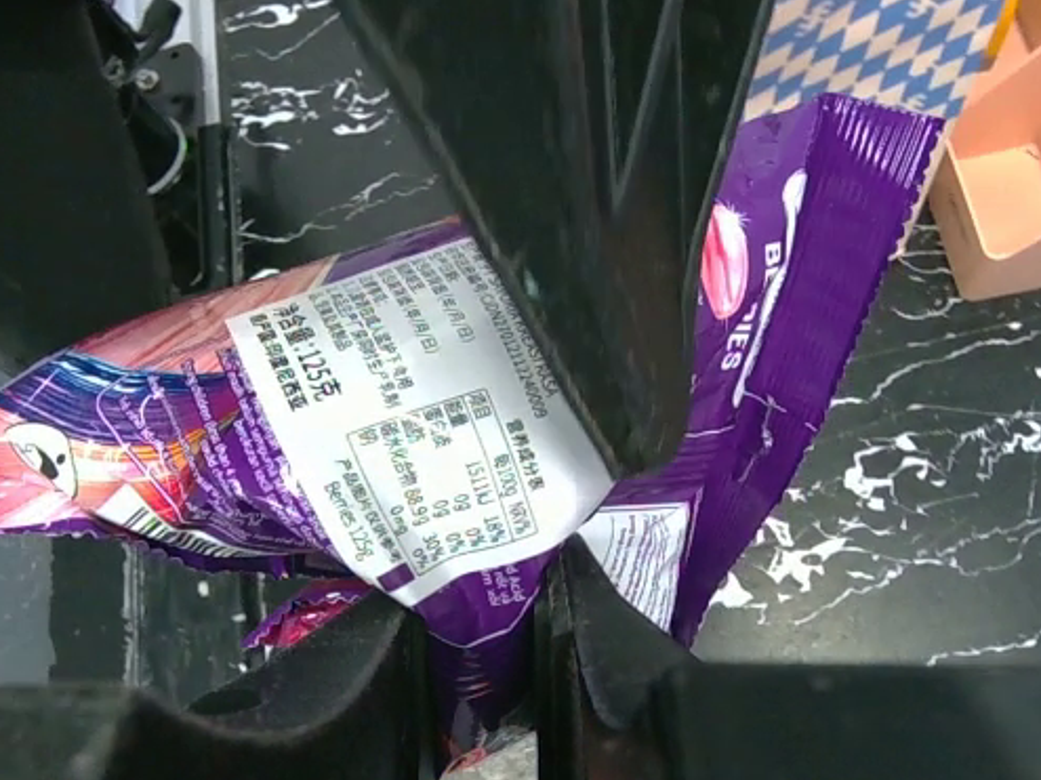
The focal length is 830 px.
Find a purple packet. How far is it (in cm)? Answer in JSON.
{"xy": [358, 413], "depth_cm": 10.4}
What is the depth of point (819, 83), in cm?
27.9
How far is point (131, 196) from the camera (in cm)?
14.2
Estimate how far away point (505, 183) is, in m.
0.068
